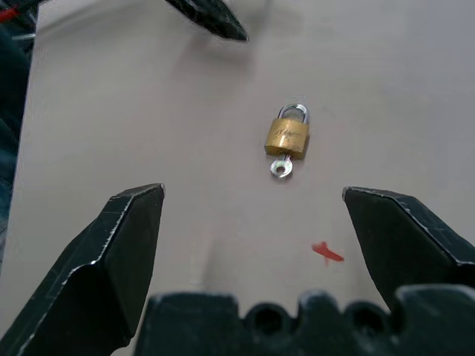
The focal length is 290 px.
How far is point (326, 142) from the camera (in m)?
0.192
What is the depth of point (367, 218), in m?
0.088
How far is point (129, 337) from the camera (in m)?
0.068
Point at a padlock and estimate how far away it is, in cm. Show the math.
Position in the image: (287, 133)
Edges: (271, 127), (307, 134)
Size in pixels = √((307 − 271)² + (134 − 127)²) = 37 px
True size ≈ 2.3 cm
Depth = focal length × true size / size in pixels = 290 × 2.3 / 37 = 18.0 cm
